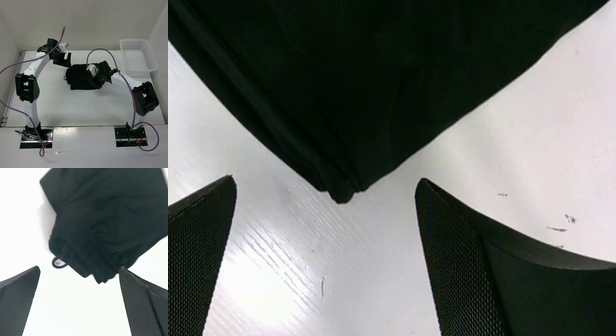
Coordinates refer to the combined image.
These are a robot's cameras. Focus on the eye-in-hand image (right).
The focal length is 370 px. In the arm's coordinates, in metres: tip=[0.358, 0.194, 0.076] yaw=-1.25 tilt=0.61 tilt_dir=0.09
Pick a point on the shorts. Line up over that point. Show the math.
Shorts: pixel (340, 58)
Where the gripper would land: (316, 155)
Offset right in the picture ≈ 0.012 m
Offset up in the picture ≈ 0.048 m
Picture right, in the arm's axes = (cos(yaw), sin(yaw)) = (cos(-1.25), sin(-1.25)) = (0.315, -0.949)
Picture up, in the arm's axes = (-sin(yaw), cos(yaw)) = (0.949, 0.315)
Move = offset right × picture right + offset up × picture up = 0.012 × (0.315, -0.949) + 0.048 × (0.949, 0.315) = (0.049, 0.004) m
Target = tip + move = (0.358, 0.194) + (0.049, 0.004) = (0.407, 0.198) m
Length of the move = √(0.049² + 0.004²) = 0.049 m
Lined up before the move (within 0.02 m)? 0.049 ≥ 0.02, so no
